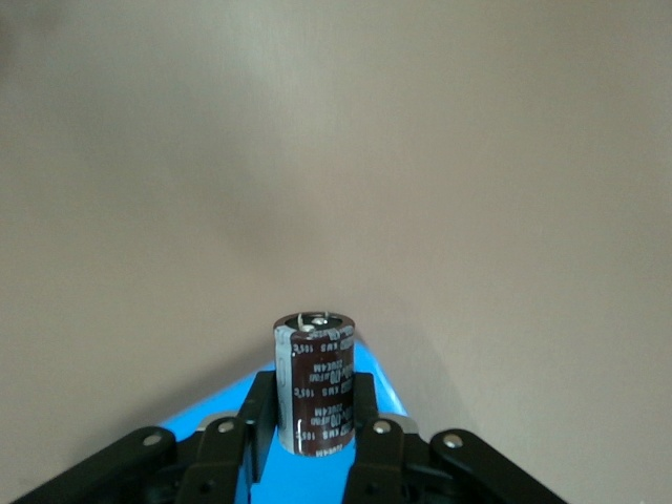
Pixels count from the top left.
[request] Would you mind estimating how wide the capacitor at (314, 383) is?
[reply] 0.027 meters
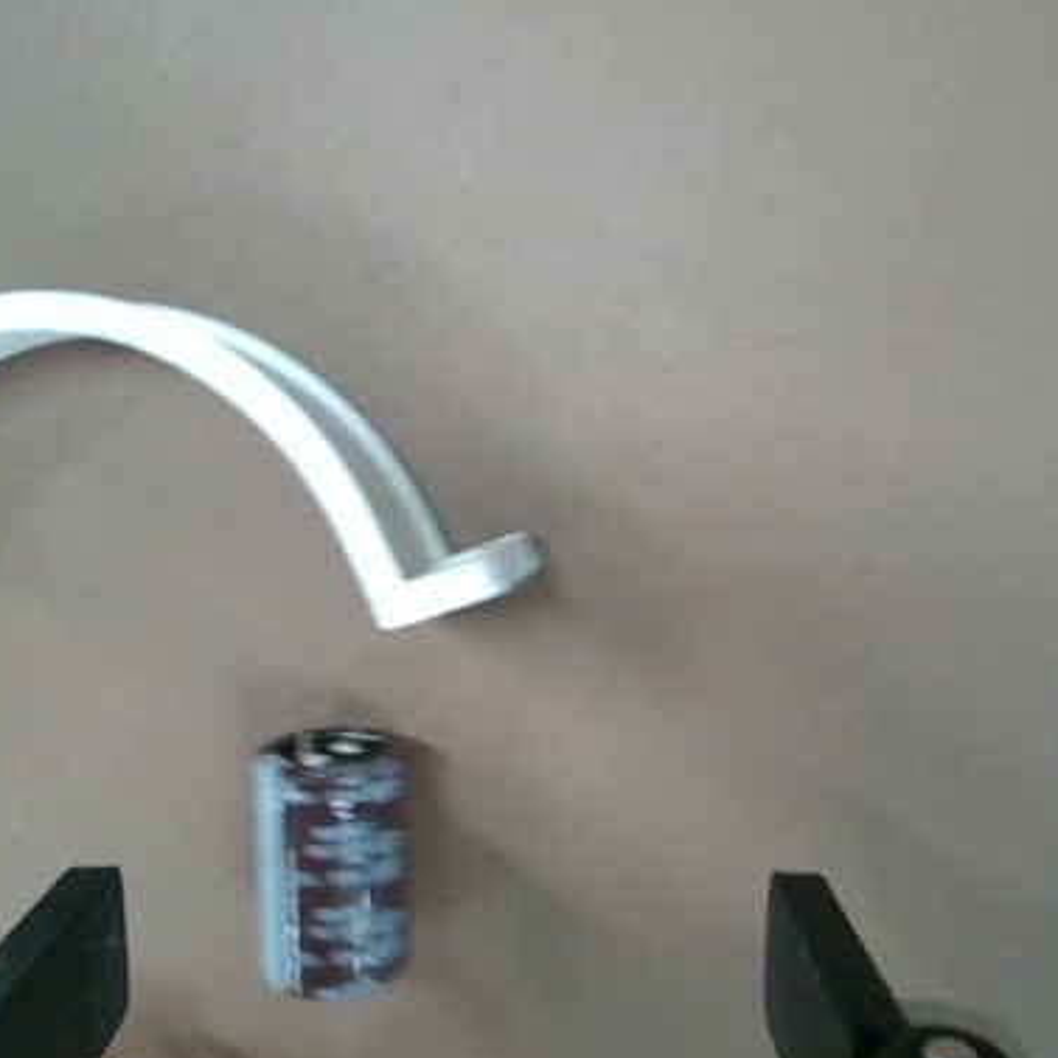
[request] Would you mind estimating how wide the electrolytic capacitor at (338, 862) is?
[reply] 0.031 meters
